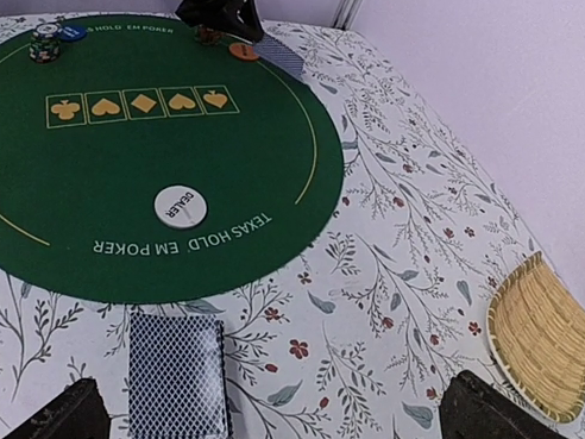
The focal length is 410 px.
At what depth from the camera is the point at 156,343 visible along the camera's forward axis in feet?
0.830

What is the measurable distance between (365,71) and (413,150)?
0.653ft

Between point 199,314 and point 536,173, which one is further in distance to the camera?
point 536,173

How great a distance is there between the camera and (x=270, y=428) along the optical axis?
265mm

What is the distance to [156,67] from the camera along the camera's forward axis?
476mm

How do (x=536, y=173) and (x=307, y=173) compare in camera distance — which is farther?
(x=536, y=173)

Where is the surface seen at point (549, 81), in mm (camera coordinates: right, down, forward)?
(369, -189, 474)

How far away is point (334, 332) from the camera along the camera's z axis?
0.333 meters

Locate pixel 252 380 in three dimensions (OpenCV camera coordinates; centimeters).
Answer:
(-2.8, 11.9, 28.4)

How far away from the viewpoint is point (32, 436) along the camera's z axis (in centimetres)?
6.3

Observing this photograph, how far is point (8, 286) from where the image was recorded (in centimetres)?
25.4

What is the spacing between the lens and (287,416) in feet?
0.899

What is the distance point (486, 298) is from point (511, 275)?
39 mm

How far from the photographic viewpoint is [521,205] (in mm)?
551

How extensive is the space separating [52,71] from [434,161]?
20.70 inches

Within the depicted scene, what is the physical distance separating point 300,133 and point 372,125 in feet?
0.435

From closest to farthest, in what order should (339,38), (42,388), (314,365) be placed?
(42,388)
(314,365)
(339,38)

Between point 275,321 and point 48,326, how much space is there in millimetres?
176

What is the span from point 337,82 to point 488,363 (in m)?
0.453

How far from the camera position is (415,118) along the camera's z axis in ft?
2.035

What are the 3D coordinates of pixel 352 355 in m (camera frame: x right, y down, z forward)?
(0.051, 0.113, 0.325)

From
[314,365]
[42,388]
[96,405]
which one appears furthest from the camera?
[314,365]

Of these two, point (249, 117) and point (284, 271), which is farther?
point (249, 117)
